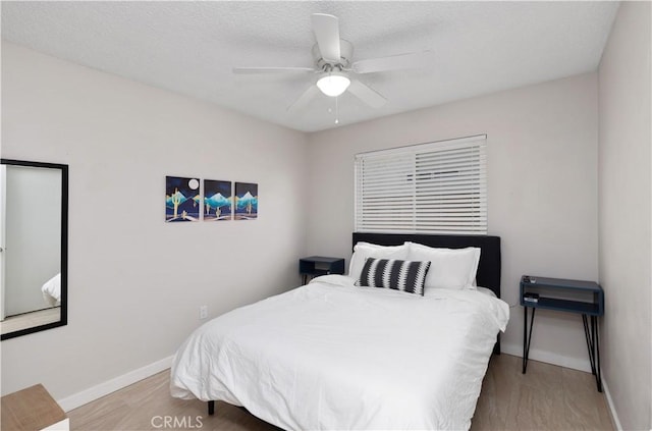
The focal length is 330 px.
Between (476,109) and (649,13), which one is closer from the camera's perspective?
(649,13)

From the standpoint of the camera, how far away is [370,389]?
55.7 inches

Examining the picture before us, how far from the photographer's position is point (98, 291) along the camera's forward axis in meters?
2.55

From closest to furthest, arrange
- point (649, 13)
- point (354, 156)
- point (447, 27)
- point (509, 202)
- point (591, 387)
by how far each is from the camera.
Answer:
point (649, 13), point (447, 27), point (591, 387), point (509, 202), point (354, 156)

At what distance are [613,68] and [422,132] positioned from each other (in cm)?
169

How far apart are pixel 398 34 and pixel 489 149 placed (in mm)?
1670

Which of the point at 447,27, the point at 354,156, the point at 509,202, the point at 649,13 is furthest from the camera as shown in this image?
the point at 354,156

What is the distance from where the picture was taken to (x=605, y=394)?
7.79ft

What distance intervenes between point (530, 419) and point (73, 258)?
11.0 ft

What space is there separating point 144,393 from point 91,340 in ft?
1.89

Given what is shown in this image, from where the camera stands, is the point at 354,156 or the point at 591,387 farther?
the point at 354,156

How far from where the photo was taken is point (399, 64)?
195 centimetres

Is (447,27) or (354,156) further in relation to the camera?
(354,156)

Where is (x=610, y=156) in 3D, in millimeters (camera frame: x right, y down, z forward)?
(1919, -398, 2213)

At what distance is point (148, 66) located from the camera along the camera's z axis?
8.29ft

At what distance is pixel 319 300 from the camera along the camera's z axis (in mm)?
2670

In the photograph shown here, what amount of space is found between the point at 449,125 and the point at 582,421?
103 inches

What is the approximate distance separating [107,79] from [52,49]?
39 cm

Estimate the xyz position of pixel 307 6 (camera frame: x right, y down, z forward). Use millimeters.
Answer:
(-104, -1154, 1813)

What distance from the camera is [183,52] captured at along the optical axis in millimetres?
2324

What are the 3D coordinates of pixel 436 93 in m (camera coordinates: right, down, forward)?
(1.05, -1.16, 3.11)

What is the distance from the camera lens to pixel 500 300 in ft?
9.46

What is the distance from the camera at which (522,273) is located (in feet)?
9.95
